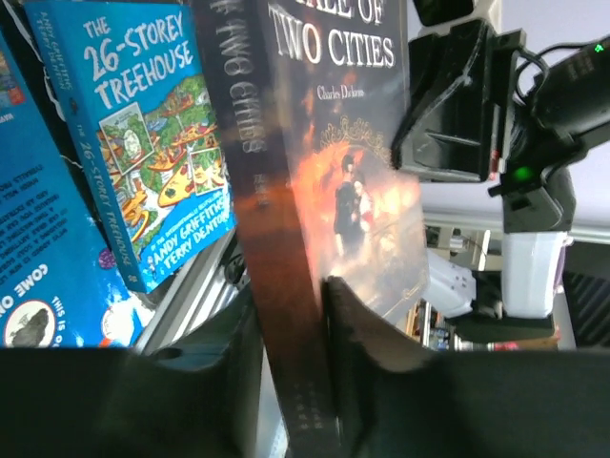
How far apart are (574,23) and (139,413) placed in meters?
0.701

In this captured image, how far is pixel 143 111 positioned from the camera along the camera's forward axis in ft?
0.868

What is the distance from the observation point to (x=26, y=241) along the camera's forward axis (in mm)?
180

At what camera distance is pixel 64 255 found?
0.202 meters

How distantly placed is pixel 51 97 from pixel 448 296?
473 mm

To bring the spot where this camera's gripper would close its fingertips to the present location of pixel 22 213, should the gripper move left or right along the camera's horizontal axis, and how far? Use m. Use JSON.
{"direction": "left", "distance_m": 0.136}

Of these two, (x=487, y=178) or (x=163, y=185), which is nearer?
(x=487, y=178)

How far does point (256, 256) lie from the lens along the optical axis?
0.106m

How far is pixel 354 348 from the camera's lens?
2.99 inches

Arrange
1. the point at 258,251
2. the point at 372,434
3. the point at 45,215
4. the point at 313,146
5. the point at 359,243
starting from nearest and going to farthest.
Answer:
the point at 372,434 → the point at 258,251 → the point at 313,146 → the point at 359,243 → the point at 45,215

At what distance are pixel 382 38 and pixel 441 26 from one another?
12.9 centimetres

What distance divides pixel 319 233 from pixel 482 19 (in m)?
0.189

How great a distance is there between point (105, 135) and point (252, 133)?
0.182 metres

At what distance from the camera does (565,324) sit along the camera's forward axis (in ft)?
12.052

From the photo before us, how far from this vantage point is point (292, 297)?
0.352 ft

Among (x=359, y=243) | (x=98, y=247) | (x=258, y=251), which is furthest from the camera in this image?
(x=98, y=247)

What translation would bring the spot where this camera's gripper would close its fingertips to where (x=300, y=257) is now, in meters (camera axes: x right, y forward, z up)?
(0.000, -0.043, 0.012)

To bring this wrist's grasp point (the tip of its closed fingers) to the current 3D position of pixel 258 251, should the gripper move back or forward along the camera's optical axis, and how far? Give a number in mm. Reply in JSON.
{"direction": "back", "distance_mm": 44}

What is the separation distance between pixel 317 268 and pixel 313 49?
7.8cm

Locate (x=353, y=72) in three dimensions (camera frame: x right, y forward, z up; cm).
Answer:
(2.0, 16.0, 6.9)

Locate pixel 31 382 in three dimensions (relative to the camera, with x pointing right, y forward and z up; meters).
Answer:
(-0.024, 0.032, -0.013)

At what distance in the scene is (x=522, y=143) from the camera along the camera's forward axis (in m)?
0.304

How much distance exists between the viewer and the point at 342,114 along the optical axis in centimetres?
15.5

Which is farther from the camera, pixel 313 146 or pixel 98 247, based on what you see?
pixel 98 247

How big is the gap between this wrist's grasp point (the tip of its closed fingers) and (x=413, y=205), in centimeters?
11.0

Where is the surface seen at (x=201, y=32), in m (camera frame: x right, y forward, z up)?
(-0.026, 0.090, 0.049)

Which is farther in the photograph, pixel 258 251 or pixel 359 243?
pixel 359 243
